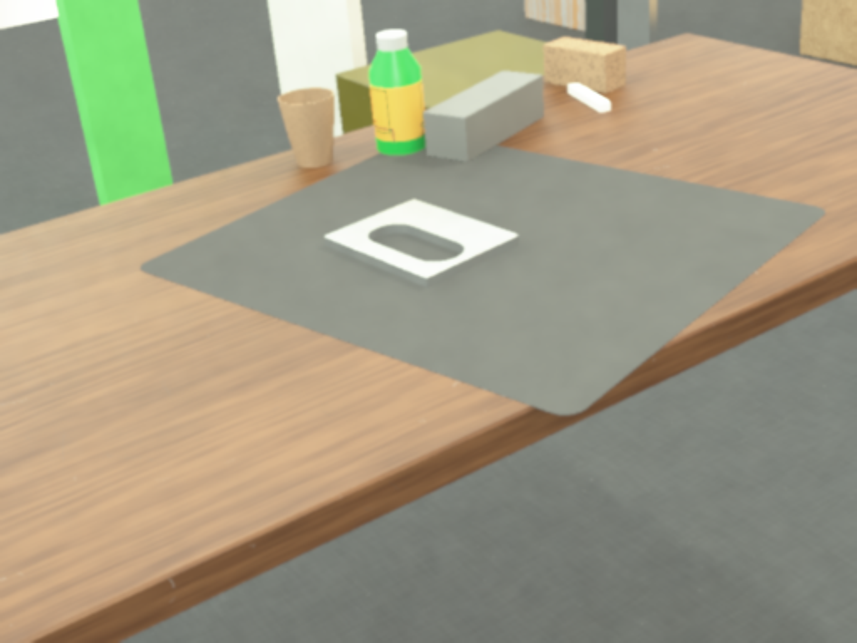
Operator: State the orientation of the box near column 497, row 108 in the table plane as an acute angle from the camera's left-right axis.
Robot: 55 degrees
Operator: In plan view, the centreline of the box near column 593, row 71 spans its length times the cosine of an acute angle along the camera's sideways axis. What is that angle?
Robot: 45 degrees
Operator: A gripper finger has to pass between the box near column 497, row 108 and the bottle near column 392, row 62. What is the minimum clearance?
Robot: 16 millimetres
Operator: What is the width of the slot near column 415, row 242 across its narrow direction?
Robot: 44 millimetres
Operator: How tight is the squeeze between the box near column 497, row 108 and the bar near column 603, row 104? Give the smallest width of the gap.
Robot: 58 millimetres
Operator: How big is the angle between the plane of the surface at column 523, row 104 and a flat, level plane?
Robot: 90 degrees
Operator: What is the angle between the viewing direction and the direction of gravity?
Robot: 63 degrees
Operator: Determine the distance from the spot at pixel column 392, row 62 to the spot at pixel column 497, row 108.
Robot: 116 millimetres
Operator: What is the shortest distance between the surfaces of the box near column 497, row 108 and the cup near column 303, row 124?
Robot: 89 millimetres
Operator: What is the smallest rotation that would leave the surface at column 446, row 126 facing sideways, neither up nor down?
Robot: 0 degrees
